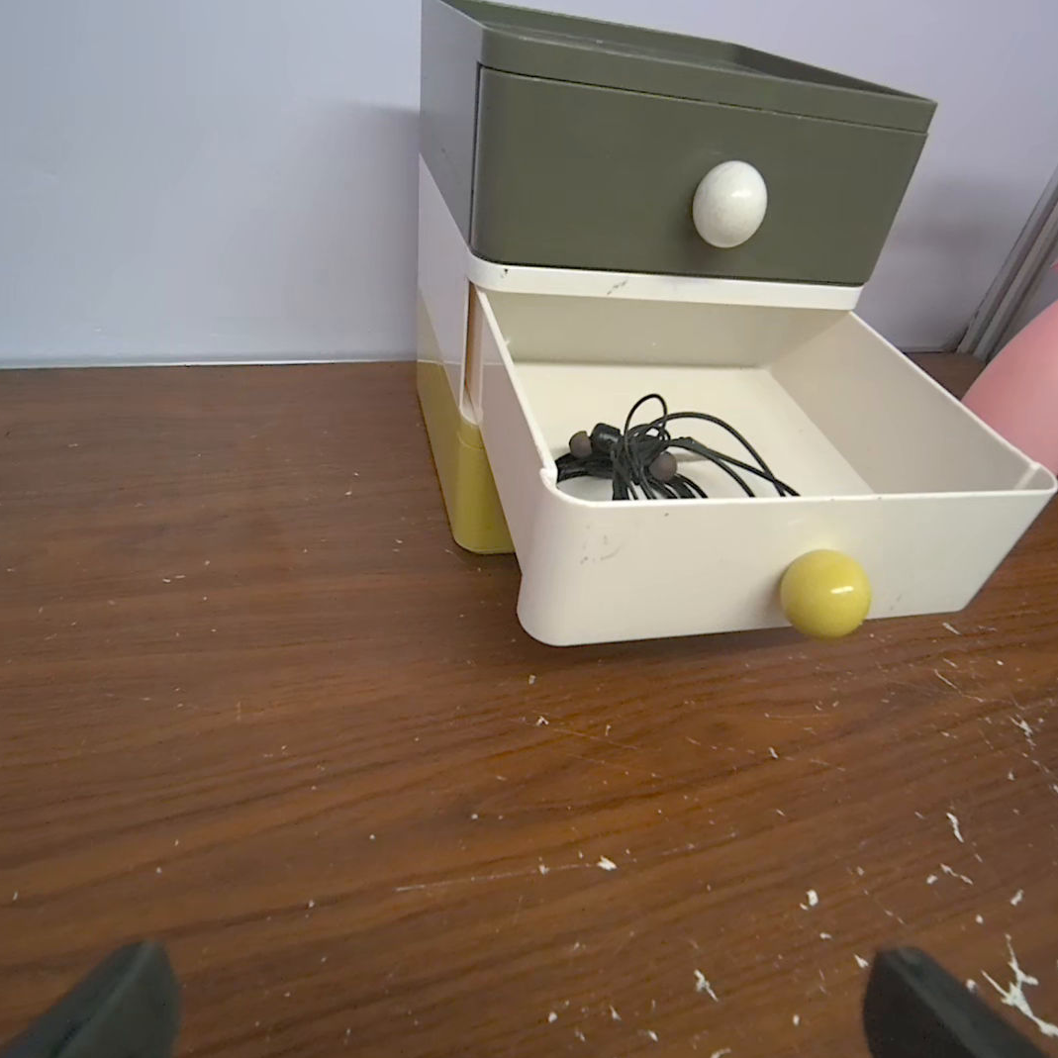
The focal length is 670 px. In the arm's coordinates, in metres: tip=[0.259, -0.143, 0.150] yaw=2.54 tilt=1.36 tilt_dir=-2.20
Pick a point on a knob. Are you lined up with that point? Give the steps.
Knob: at (728, 198)
Where the gripper would land if lowered vertically: below the picture
Gap right in the picture ≈ 0.069 m
Gap up in the picture ≈ 0.255 m
Picture right, in the arm's axes = (cos(yaw), sin(yaw)) = (cos(2.54), sin(2.54)) = (-0.824, 0.566)
Picture up, in the arm's axes = (-sin(yaw), cos(yaw)) = (-0.566, -0.824)
Move = gap right × picture right + gap up × picture up = 0.069 × (-0.824, 0.566) + 0.255 × (-0.566, -0.824) = (-0.201, -0.171) m
New position = tip + move = (0.259, -0.143) + (-0.201, -0.171) = (0.058, -0.314) m
Length of the move = √((-0.201)² + (-0.171)²) = 0.264 m
Lined up (within 0.02 m)? 0.264 ≥ 0.02, so no
